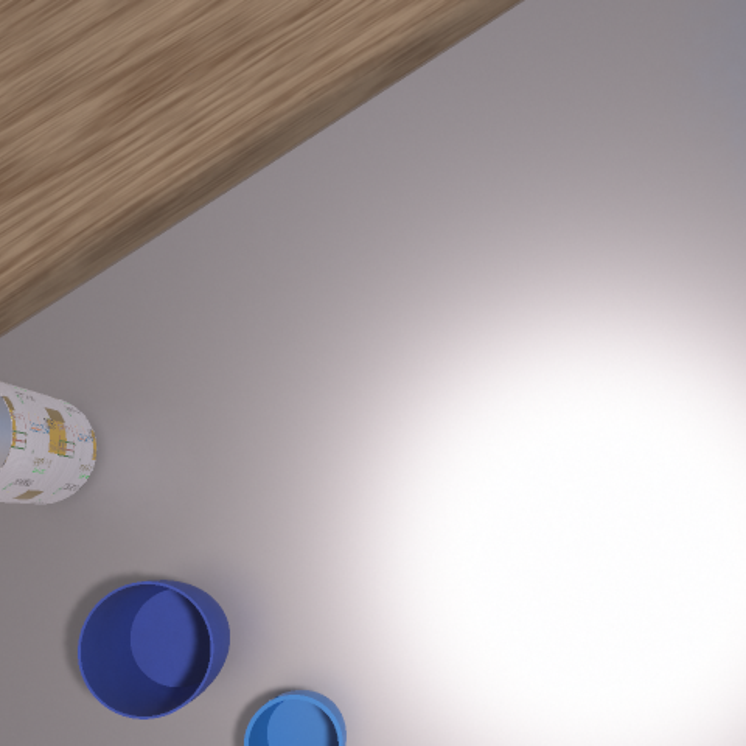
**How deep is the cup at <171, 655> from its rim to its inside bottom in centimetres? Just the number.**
6.9

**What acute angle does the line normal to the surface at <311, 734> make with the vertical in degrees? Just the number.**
0

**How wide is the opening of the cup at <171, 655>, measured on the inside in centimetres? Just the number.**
5.8

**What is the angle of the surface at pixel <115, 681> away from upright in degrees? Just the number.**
3

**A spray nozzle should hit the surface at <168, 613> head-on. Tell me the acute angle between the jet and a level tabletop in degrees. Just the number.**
90

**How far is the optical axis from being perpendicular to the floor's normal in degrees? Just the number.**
82

